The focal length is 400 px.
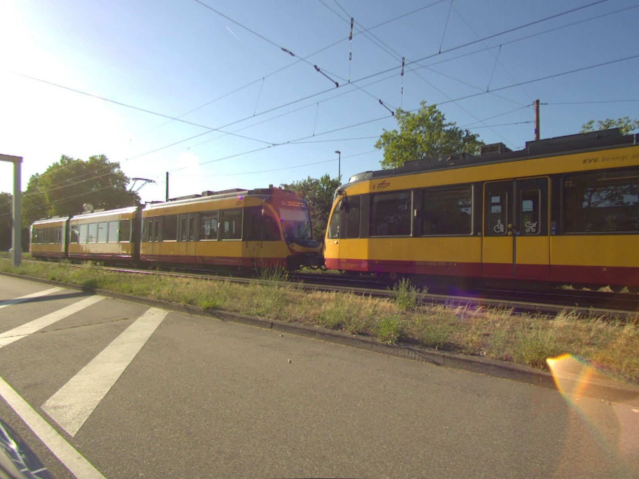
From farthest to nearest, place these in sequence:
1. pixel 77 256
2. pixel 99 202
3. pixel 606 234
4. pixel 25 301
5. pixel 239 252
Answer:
pixel 99 202, pixel 77 256, pixel 239 252, pixel 25 301, pixel 606 234

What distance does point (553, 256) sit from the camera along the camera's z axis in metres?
9.02

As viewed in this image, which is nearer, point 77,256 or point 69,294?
point 69,294

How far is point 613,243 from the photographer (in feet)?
27.2

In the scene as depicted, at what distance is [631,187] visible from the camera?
8230mm

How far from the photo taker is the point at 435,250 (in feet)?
35.7

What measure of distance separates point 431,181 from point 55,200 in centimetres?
8194

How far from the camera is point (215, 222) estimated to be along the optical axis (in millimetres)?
18260

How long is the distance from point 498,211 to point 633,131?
3091mm

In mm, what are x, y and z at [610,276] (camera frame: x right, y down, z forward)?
(6098, 759, 8318)

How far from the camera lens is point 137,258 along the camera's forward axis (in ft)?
74.8

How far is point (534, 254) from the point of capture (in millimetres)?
9287

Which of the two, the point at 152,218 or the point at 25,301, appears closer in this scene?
the point at 25,301

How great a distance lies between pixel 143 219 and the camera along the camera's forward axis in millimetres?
22957

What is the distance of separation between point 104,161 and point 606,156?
8545cm

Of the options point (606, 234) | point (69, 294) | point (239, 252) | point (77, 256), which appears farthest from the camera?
point (77, 256)

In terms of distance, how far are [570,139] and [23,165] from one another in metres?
25.8

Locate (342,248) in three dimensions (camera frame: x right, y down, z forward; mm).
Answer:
(799, 310, 13526)

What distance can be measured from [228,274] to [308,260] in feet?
15.0

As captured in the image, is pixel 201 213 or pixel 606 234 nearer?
pixel 606 234

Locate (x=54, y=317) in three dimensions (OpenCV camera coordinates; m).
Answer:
(-5.73, 1.65, 8.67)

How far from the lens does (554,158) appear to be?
9.19 meters

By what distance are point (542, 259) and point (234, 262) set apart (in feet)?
38.2
